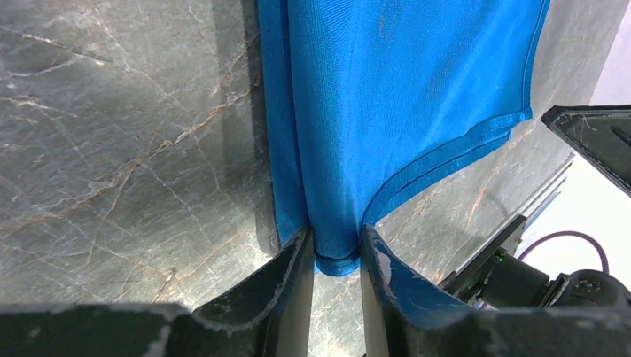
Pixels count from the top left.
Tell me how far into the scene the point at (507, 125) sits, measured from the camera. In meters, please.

0.276

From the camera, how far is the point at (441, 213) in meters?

0.288

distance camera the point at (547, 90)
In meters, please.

0.355

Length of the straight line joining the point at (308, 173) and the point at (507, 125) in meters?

0.204

